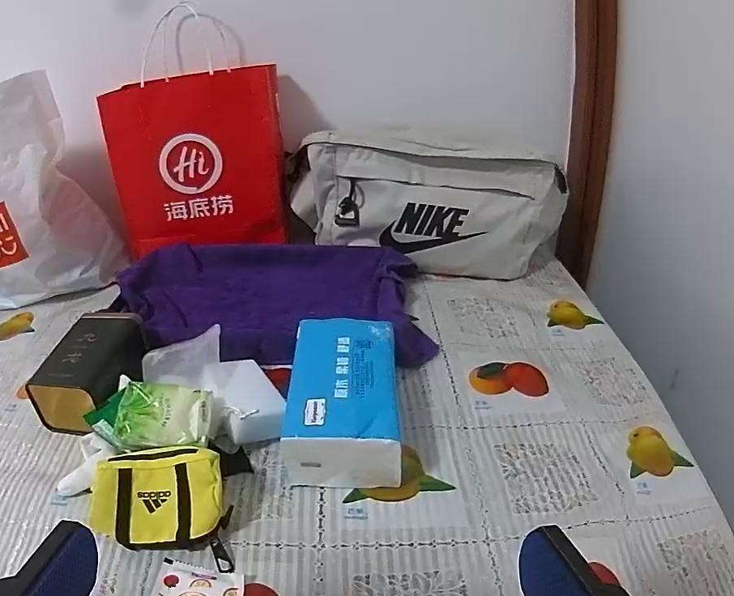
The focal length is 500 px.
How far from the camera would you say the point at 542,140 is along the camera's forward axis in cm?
79.1

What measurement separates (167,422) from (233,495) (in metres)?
0.077

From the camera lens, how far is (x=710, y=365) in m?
0.539

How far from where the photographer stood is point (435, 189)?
633mm

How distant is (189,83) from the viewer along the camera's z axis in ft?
1.868

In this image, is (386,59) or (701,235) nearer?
(701,235)

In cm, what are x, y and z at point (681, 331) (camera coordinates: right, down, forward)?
(44.5, 2.7, 60.3)

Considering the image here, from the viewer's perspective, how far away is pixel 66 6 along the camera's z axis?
56.7cm

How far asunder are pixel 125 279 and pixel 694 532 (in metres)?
0.677

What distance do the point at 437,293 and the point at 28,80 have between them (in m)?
0.591

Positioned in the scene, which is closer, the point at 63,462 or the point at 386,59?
the point at 63,462

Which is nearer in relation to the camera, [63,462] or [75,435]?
[63,462]

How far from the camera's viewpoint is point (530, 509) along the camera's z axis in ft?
1.135

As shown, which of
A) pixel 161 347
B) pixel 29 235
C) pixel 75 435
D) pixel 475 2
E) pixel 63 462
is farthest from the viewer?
pixel 475 2

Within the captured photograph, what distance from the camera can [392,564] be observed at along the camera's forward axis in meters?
0.307

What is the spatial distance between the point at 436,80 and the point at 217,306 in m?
0.478

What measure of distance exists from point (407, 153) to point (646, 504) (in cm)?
48.7

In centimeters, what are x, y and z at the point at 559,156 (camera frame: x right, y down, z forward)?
(33.7, -25.5, 80.8)

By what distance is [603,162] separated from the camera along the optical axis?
0.760 metres

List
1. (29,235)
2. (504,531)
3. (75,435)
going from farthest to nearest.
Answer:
(29,235) > (75,435) > (504,531)

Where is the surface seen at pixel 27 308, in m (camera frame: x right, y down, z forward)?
(-0.488, -0.003, 0.604)

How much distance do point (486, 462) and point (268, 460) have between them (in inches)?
7.17

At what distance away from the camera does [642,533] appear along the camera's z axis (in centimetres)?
32.1
